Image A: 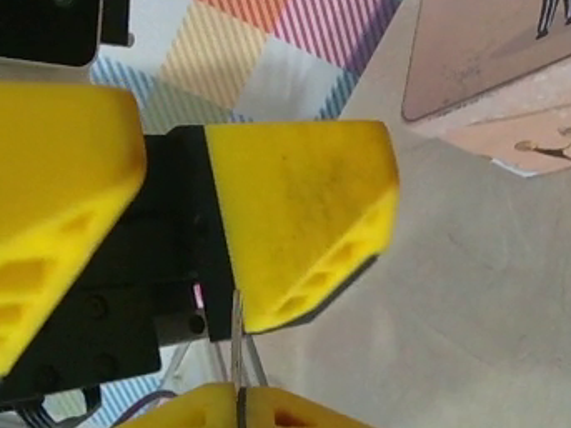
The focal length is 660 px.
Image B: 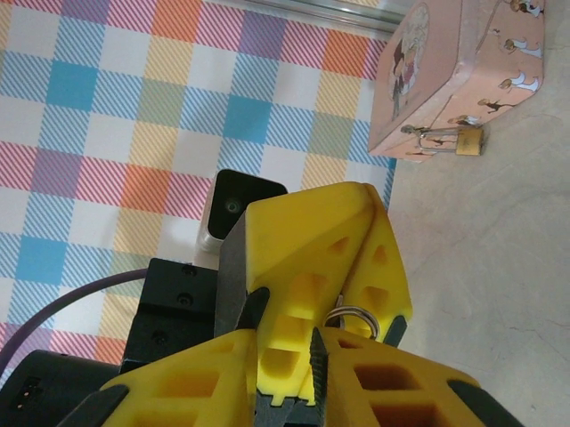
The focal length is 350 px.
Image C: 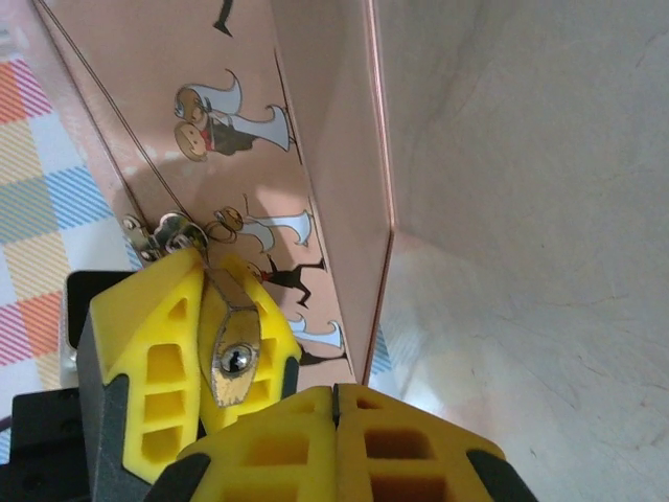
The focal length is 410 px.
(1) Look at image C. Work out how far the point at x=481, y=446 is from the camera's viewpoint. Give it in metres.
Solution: 0.064 meters
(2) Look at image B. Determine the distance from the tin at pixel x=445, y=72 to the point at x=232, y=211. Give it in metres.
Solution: 0.286 meters
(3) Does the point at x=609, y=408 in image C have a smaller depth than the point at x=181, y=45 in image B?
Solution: Yes
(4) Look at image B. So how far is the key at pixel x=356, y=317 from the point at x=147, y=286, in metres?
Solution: 0.084 meters
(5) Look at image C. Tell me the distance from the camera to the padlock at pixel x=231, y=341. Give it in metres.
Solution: 0.105 meters
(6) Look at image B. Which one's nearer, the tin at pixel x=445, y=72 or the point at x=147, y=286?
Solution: The point at x=147, y=286
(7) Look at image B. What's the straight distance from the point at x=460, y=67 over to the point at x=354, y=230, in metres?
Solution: 0.310 meters
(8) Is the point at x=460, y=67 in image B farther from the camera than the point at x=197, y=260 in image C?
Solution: Yes
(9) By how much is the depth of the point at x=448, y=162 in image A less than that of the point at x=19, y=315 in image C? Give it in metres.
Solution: 0.154 meters
